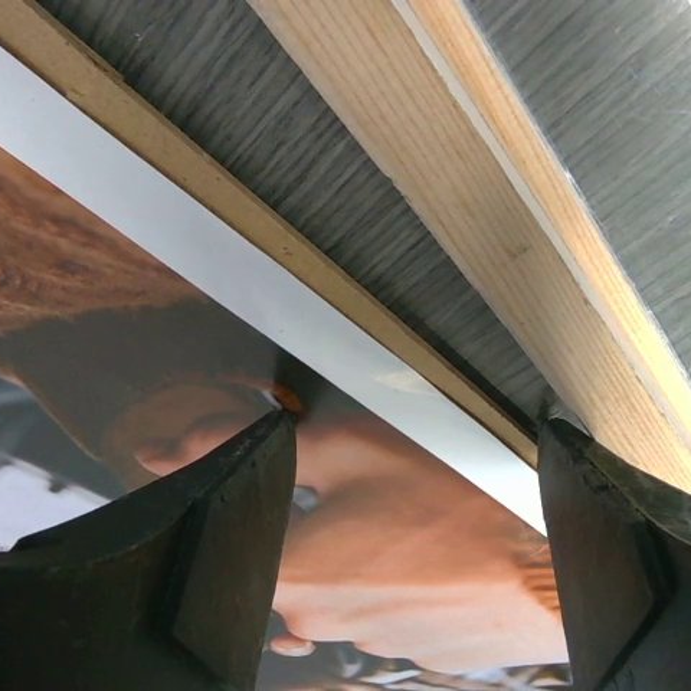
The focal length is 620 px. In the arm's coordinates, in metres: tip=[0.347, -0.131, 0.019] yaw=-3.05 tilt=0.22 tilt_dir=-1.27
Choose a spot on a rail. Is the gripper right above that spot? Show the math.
Rail: at (493, 216)
Spot straight below the gripper: (415, 424)
Offset right in the image ≈ 0.015 m
Offset up in the image ≈ 0.056 m
Image right, in the arm's axes = (cos(yaw), sin(yaw)) = (cos(-3.05), sin(-3.05)) = (-0.996, -0.091)
Image up, in the arm's axes = (-sin(yaw), cos(yaw)) = (0.091, -0.996)
Move = offset right × image right + offset up × image up = 0.015 × (-0.996, -0.091) + 0.056 × (0.091, -0.996) = (-0.010, -0.057) m
Target = tip + move = (0.347, -0.131) + (-0.010, -0.057) = (0.337, -0.188) m
Distance to move = √((-0.010)² + (-0.057)²) = 0.058 m
Lined up (within 0.02 m)? 0.058 ≥ 0.02, so no
